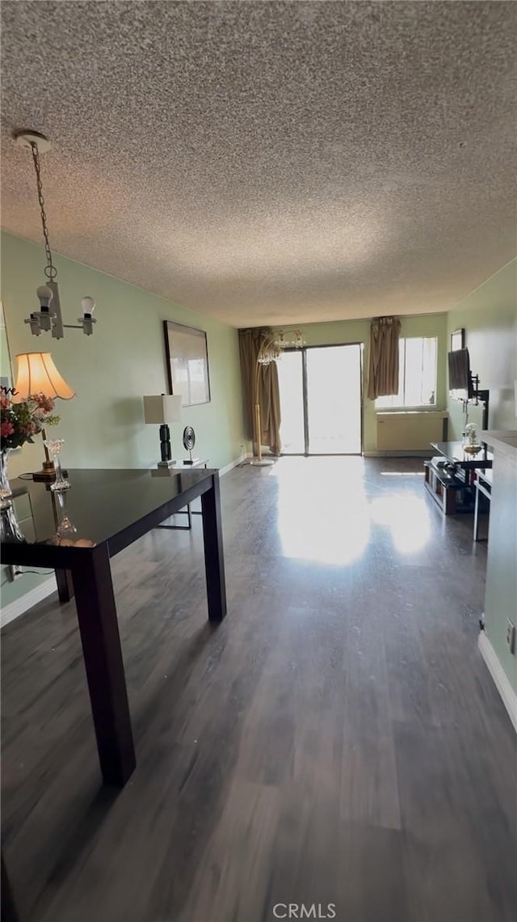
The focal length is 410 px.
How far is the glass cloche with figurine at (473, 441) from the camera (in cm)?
399.6
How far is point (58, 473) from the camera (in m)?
2.258
